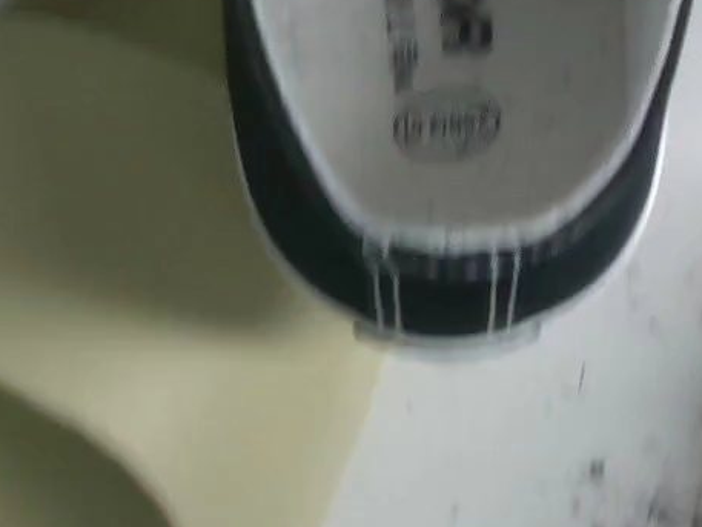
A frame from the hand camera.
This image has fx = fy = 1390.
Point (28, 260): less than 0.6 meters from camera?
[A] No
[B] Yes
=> [B]
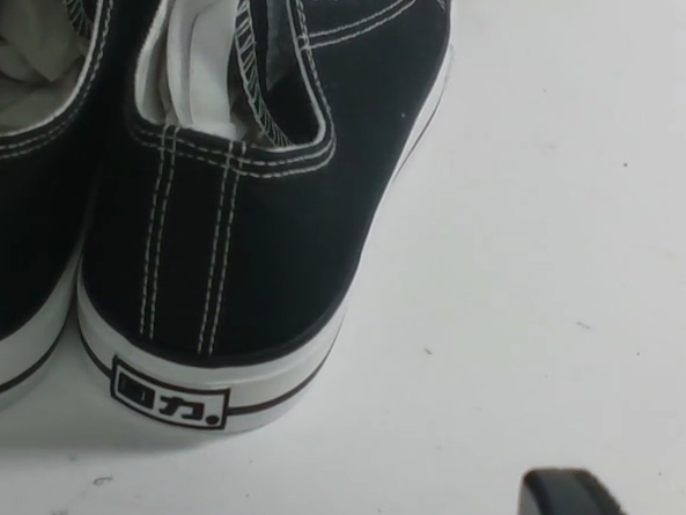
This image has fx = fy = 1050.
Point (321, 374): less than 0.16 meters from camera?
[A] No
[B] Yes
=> [A]
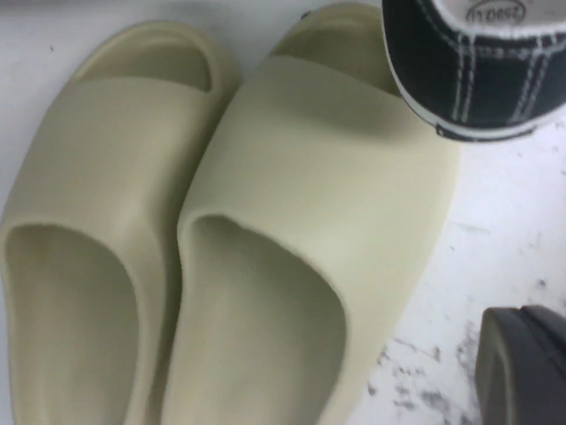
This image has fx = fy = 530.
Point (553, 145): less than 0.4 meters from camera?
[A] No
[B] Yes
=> [B]
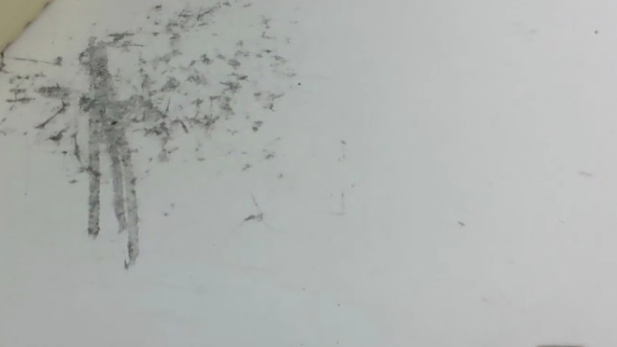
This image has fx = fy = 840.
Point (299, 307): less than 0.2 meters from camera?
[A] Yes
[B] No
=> [B]
